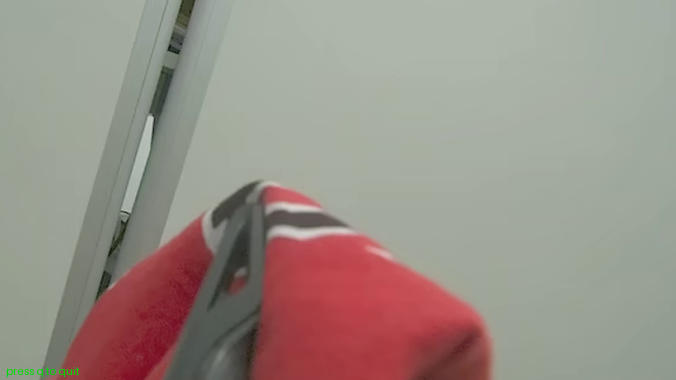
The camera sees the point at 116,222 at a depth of 54 cm.
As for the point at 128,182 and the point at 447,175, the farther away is the point at 447,175.
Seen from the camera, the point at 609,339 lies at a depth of 89 cm.
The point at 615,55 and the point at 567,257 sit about 27 cm from each other.
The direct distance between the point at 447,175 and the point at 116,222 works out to 38 cm.
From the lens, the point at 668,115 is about 85 cm away.
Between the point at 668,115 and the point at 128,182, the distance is 74 cm.
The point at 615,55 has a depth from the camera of 78 cm.
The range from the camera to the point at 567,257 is 82 cm.
